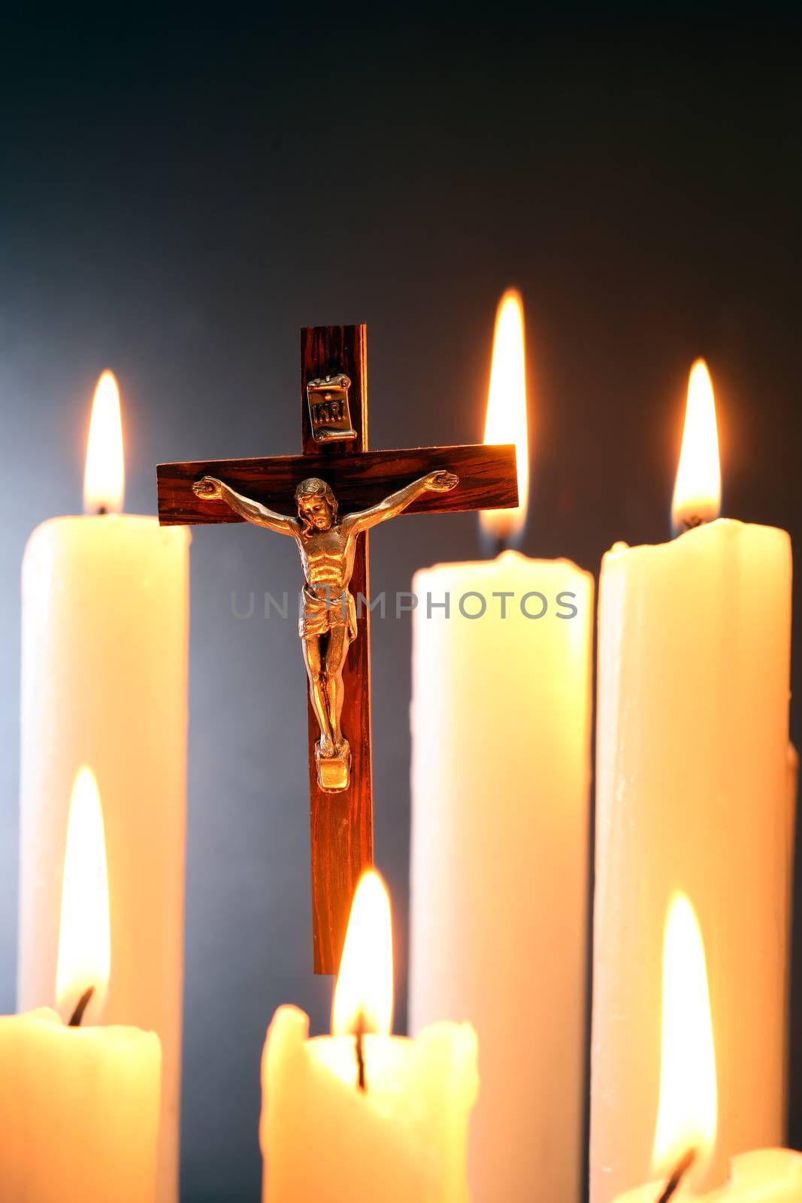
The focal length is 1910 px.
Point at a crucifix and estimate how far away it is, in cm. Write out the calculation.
Position in the image: (334, 577)
Opposite edges: (334, 971), (339, 326)
Size in pixels = √((339 - 334)² + (971 - 326)²) = 645 px
Actual size ≈ 10.1 cm
Depth = focal length · actual size / size in pixels = 1910 · 10.1 / 645 = 29.9 cm
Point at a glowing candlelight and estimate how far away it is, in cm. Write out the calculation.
Position in the image: (507, 414)
Opposite edges: (507, 544), (510, 289)
Size in pixels = √((510 - 507)² + (544 - 289)²) = 255 px
Actual size ≈ 3.8 cm
Depth = focal length · actual size / size in pixels = 1910 · 3.8 / 255 = 28.5 cm
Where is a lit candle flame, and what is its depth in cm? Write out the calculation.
Position in the image: (685, 1049)
Opposite edges: (683, 895), (691, 1184)
Size in pixels = √((691 - 683)² + (1184 - 895)²) = 289 px
Actual size ≈ 3.2 cm
Depth = focal length · actual size / size in pixels = 1910 · 3.2 / 289 = 21.1 cm
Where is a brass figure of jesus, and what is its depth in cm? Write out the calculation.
Position in the image: (325, 589)
Opposite edges: (322, 481), (332, 792)
Size in pixels = √((332 - 322)² + (792 - 481)²) = 311 px
Actual size ≈ 4.8 cm
Depth = focal length · actual size / size in pixels = 1910 · 4.8 / 311 = 29.5 cm
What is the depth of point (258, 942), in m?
0.380
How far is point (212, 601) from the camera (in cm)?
38.9
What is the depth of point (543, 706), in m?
0.267
